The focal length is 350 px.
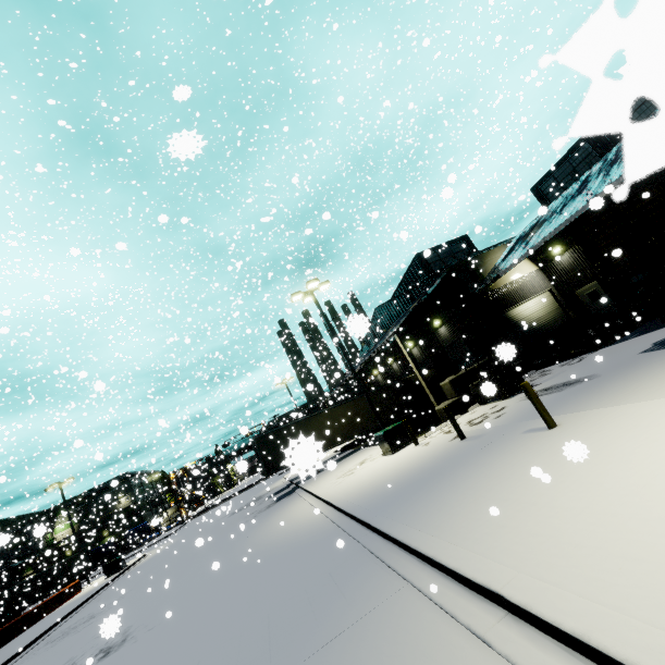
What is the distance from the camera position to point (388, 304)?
3167 cm

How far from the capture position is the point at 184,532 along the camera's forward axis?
127 feet

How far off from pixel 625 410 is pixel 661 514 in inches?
159

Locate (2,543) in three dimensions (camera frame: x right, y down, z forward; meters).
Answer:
(-3.88, 2.49, 4.00)

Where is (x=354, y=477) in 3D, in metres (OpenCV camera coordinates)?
(0.96, 6.48, 15.48)

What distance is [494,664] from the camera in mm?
3267

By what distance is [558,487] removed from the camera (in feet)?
17.5

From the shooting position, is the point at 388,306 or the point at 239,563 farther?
the point at 388,306

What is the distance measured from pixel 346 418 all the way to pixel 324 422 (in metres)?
1.69

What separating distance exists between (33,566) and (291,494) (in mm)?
72250

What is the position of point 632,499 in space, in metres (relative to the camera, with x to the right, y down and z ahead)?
(3.55, 1.97, 4.14)

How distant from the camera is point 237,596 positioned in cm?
879

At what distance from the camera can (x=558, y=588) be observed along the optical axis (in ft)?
11.1

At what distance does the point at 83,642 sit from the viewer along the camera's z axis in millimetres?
12547

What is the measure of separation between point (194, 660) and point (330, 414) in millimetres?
19457

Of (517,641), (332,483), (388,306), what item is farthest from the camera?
(388,306)

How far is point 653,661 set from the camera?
2316mm

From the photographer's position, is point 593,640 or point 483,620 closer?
point 593,640

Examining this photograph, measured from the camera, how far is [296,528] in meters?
12.8

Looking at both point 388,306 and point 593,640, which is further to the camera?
point 388,306

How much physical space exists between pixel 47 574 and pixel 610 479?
213ft

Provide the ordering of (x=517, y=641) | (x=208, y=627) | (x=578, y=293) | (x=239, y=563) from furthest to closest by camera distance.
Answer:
(x=578, y=293), (x=239, y=563), (x=208, y=627), (x=517, y=641)

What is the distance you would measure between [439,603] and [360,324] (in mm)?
4578
